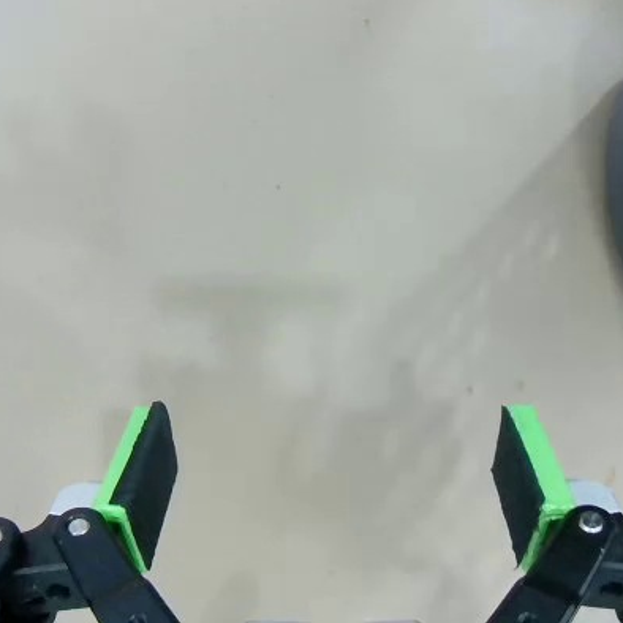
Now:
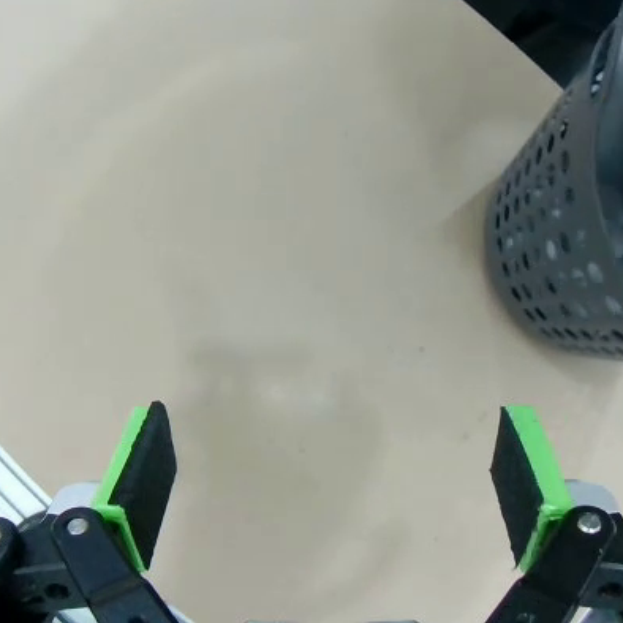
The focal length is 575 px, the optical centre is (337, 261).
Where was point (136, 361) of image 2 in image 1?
[35, 448]
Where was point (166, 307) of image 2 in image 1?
[73, 351]
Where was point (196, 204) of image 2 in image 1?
[113, 161]
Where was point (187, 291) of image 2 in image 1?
[106, 320]
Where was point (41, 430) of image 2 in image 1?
out of view
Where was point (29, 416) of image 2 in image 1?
out of view
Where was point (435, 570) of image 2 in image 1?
out of view
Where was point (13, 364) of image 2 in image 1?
out of view
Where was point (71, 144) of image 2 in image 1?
out of view
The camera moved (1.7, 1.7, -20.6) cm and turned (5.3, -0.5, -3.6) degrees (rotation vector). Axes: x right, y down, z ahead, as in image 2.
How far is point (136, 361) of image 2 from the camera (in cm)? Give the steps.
Same point in image 1: (35, 448)
Lens distortion: too large to triangulate
Depth by eye ≈ 42.0 cm
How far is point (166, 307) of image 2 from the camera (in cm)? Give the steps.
Same point in image 1: (73, 351)
Lens distortion: too large to triangulate
Depth by eye ≈ 43.2 cm
